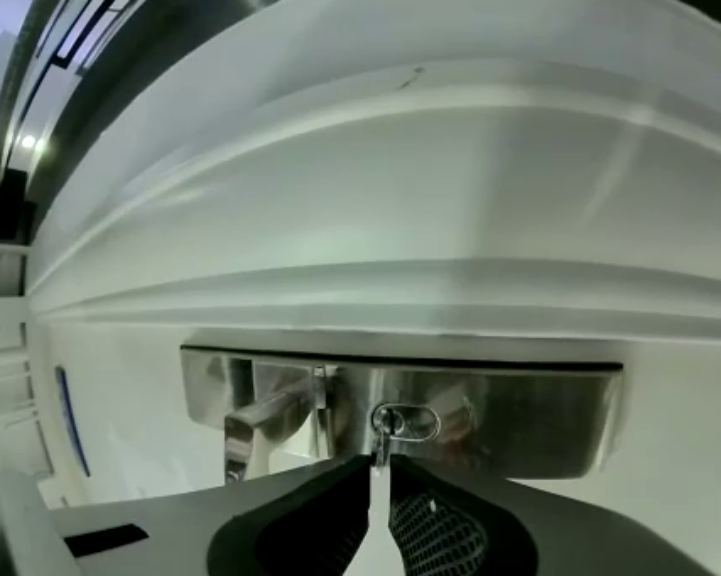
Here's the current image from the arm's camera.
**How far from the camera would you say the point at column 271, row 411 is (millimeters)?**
133

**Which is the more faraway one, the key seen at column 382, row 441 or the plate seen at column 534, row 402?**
key

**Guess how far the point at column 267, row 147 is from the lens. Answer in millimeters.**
132

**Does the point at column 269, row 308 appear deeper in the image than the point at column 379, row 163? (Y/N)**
Y

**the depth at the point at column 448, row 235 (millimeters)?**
112

